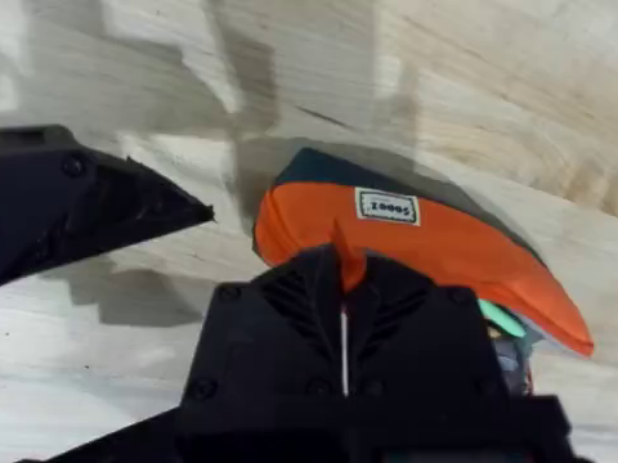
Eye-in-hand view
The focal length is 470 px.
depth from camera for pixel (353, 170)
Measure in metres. Roughly 0.28 metres
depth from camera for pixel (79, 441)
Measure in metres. Roughly 0.38 metres
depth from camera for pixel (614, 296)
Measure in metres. Roughly 0.38 metres
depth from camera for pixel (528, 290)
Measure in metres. Roughly 0.27 metres
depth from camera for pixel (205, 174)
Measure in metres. Roughly 0.28 metres
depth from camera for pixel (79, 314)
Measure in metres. Roughly 0.32 metres
